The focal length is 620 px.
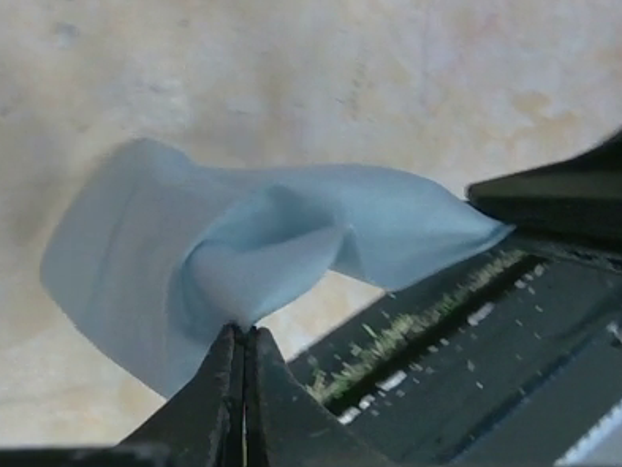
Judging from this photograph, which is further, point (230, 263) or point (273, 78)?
point (273, 78)

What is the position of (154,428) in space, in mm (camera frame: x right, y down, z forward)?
(-22, 28, 85)

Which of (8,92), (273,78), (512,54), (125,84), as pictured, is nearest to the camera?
(8,92)

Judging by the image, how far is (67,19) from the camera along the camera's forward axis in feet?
0.72

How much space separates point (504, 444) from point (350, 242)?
248mm

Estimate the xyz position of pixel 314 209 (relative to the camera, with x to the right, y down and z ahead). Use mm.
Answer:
(0, -6, 154)

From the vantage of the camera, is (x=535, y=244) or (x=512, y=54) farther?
(x=512, y=54)

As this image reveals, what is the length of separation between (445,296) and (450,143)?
0.08 metres

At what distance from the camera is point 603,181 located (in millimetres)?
158

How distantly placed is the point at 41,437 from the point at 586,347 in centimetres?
30.9

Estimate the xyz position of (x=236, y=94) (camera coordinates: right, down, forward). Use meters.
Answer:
(-0.031, -0.058, 0.258)

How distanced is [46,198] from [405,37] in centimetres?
18.0

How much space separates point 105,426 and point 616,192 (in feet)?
0.65

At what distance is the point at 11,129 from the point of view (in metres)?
0.21

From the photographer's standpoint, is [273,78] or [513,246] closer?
[513,246]

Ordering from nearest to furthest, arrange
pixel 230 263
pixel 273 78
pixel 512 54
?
pixel 230 263
pixel 273 78
pixel 512 54

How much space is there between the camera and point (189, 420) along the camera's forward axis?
8.7cm

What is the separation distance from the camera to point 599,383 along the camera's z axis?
391 millimetres

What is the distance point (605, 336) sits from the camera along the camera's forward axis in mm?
390

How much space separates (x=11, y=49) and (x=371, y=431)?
0.767 ft

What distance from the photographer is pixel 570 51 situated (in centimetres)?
35.8

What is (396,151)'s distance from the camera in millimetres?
304

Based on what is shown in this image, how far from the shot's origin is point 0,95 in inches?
8.31
